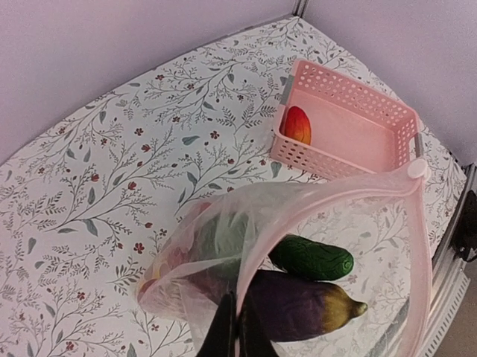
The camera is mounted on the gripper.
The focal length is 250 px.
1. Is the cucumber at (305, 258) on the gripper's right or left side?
right
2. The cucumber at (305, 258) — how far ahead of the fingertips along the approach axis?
0.084 m
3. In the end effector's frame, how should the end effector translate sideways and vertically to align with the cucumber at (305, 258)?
0.056 m right / 0.058 m down
